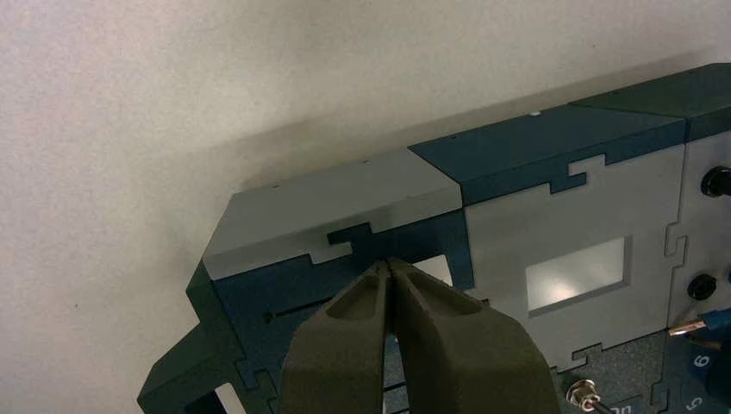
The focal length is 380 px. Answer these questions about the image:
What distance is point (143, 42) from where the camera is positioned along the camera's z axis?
0.181 meters

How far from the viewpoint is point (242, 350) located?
0.149 meters

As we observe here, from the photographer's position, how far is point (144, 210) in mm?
208

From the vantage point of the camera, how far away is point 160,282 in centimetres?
22.4

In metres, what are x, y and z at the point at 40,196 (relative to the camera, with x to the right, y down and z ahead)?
(-0.172, -0.006, 0.196)

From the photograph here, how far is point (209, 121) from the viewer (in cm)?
19.8

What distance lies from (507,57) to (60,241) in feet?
0.893

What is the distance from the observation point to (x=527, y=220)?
0.501ft

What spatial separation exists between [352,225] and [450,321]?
6.3 cm

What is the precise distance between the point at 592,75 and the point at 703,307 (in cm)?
14.1

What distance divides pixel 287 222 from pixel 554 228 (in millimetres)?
111

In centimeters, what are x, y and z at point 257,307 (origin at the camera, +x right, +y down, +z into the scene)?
(-4.1, 3.8, 14.3)

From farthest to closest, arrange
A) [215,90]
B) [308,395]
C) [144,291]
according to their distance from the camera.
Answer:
[144,291] > [215,90] > [308,395]

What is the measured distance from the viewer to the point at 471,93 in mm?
217

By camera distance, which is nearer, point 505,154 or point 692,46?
point 505,154

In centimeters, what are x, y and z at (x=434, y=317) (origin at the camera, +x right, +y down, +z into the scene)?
(1.6, 2.5, 8.6)

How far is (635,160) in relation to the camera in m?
0.152

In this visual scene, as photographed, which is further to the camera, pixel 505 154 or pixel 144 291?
pixel 144 291

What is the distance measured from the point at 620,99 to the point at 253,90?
0.636ft

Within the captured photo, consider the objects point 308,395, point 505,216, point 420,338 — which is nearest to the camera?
point 308,395

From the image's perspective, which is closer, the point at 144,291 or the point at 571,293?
the point at 571,293

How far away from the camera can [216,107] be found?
0.197m

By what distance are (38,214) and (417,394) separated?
21.8 cm
